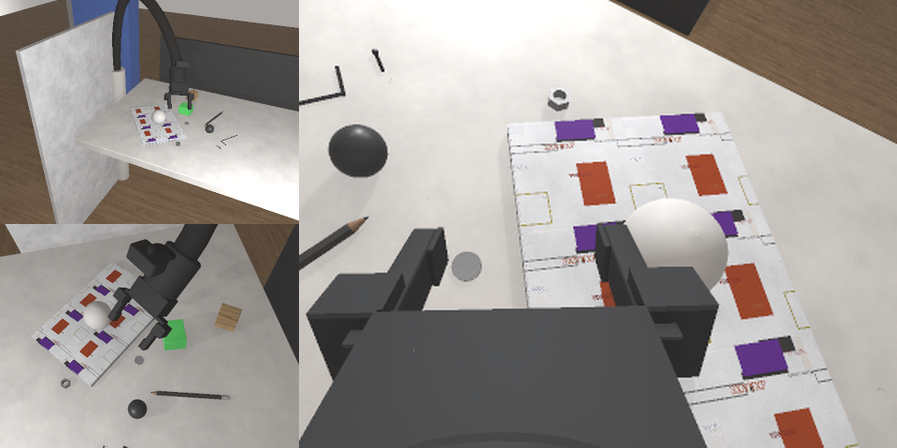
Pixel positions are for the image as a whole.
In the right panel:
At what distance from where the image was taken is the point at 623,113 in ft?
0.92

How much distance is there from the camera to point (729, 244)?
0.813 feet

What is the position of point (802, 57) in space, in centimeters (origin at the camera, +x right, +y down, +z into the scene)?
(81.3, -69.8, 155.9)

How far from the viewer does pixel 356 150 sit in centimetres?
18.1

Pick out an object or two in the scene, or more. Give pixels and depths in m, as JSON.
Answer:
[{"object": "ball", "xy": [680, 237], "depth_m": 0.175}, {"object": "coin", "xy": [466, 265], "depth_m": 0.205}, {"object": "book", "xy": [760, 325], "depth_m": 0.233}, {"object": "nut", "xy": [562, 94], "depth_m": 0.266}]

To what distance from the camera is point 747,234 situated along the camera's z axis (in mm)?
254

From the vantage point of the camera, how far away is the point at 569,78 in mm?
279

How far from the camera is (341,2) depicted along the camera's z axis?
0.25 metres

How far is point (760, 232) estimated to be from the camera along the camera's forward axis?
25.7 cm

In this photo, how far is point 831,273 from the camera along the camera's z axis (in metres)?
0.27
